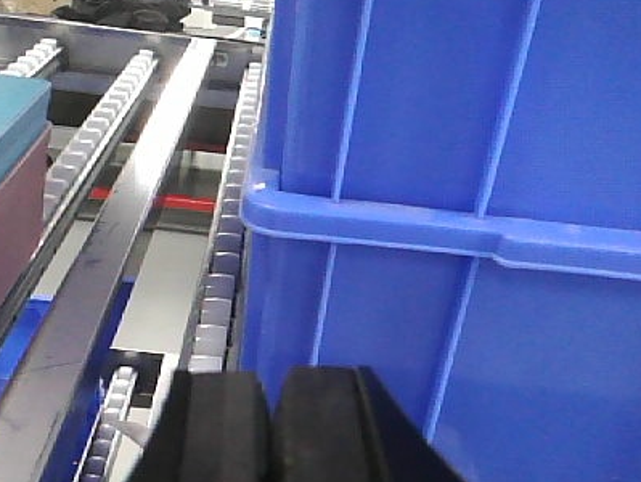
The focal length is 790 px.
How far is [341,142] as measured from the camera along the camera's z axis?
0.358 m

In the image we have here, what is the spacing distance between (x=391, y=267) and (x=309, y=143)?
6.9cm

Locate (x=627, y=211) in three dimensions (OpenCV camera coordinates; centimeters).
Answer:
(13.7, -1.4, 36.9)

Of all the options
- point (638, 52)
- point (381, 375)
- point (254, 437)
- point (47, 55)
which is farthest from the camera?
point (47, 55)

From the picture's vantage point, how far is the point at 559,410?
0.414m

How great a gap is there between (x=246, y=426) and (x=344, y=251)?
0.904ft

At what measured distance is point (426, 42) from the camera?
0.332 metres

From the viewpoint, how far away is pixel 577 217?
368mm

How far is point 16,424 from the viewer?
40.8 centimetres

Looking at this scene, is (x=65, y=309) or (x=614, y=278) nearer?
(x=614, y=278)

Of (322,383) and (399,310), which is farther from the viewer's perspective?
(399,310)

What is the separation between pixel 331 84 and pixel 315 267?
8.9cm

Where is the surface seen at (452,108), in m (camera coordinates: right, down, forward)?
(0.056, -0.057, 0.343)

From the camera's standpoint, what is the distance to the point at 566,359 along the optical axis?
40.1 cm

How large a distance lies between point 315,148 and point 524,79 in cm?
9.4

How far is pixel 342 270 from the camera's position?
1.246 ft

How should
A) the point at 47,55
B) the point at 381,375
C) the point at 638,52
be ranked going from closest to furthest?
the point at 638,52 → the point at 381,375 → the point at 47,55

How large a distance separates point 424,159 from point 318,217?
5.4 cm

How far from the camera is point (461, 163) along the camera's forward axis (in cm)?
35.4

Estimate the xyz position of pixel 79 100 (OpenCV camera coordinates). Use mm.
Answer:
(-410, -240, 1319)

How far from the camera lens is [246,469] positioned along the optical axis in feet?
0.307

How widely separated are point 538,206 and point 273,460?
0.953 ft
